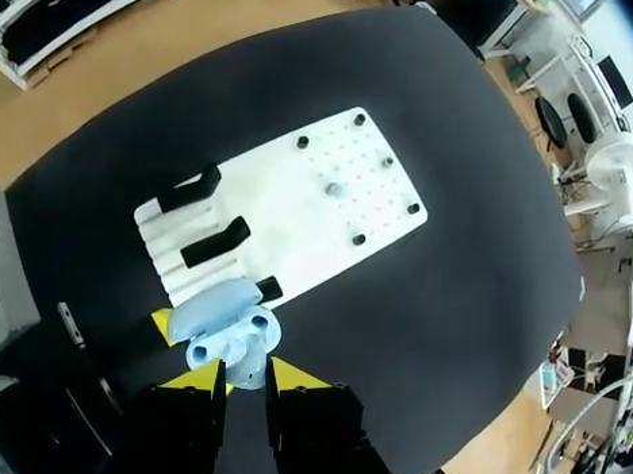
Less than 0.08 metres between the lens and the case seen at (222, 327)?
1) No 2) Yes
1)
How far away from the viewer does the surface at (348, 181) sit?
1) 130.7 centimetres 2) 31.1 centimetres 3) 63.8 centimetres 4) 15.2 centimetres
2)
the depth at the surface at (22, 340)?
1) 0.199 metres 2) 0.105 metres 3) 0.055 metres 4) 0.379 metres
1)
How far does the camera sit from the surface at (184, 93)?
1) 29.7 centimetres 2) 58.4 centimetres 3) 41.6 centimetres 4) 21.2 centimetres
1)
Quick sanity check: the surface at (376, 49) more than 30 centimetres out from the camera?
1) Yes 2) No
1)
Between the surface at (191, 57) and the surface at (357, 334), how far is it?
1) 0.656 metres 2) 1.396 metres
2)
